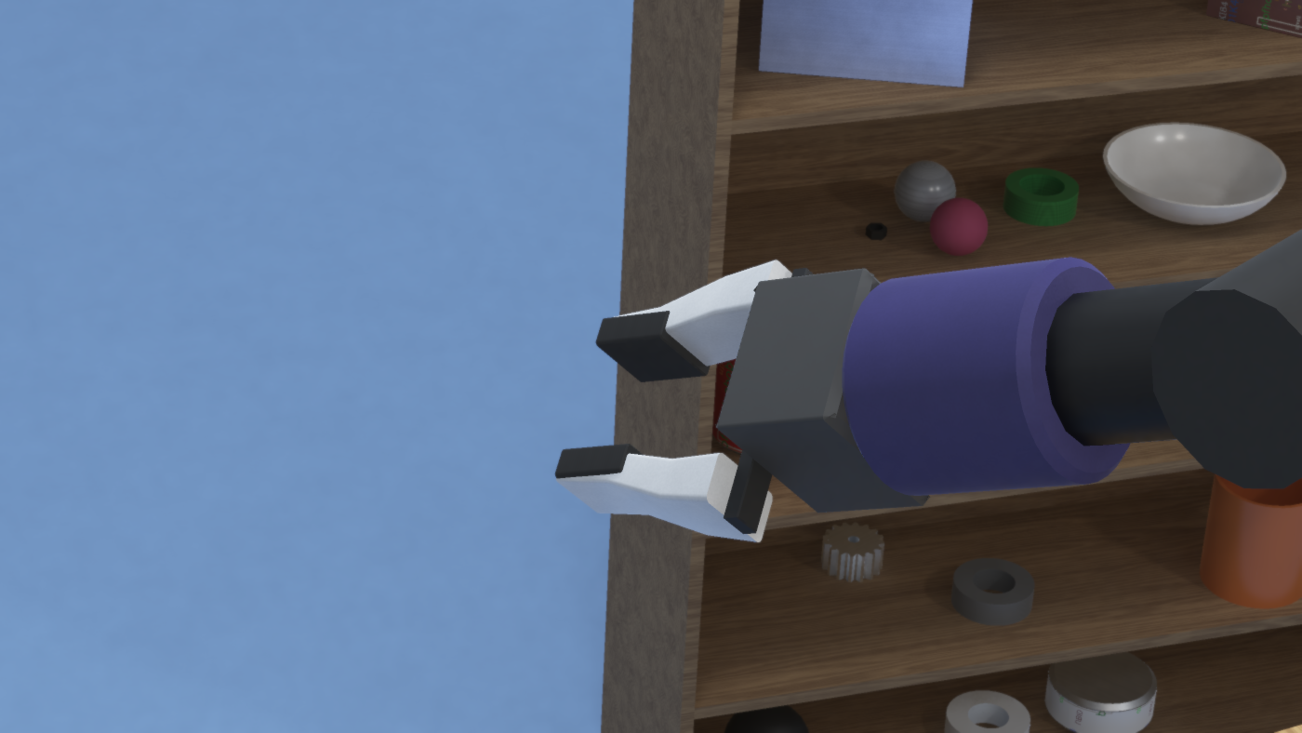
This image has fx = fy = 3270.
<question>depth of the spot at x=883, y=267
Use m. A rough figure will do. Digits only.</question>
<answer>2.2</answer>
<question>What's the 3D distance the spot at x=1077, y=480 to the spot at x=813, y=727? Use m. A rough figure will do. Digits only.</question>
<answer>1.6</answer>
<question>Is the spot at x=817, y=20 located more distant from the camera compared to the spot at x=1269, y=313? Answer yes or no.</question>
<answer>yes</answer>
